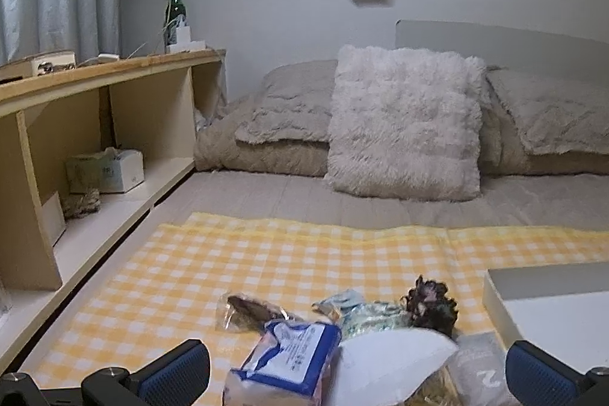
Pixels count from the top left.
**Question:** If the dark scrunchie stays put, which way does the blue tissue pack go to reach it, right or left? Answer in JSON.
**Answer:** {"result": "right"}

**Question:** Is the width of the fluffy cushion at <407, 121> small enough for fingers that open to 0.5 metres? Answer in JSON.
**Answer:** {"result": true}

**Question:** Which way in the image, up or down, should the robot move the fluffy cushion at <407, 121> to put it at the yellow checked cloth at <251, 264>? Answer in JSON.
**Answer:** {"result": "down"}

